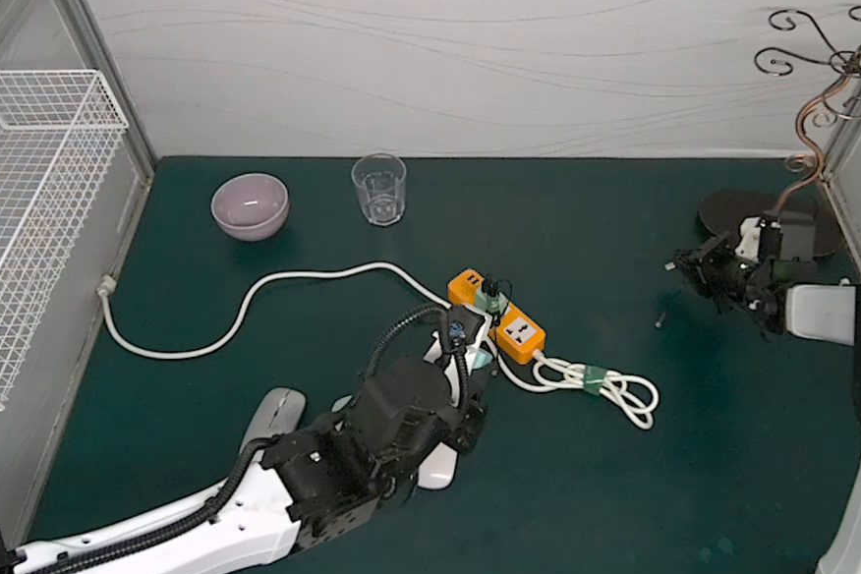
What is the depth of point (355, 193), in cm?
112.3
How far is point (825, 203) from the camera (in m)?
1.189
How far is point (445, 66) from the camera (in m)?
1.130
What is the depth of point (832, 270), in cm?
110.5
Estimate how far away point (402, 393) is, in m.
0.572
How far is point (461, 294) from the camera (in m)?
1.033
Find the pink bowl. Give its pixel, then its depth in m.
(250, 206), 1.130 m
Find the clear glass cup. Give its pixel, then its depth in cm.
(379, 179), 115.9 cm
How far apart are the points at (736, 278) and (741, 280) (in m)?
0.006
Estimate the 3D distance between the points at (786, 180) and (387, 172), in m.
0.606
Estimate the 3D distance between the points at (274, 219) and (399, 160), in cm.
21.1
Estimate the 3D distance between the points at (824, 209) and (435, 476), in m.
0.771
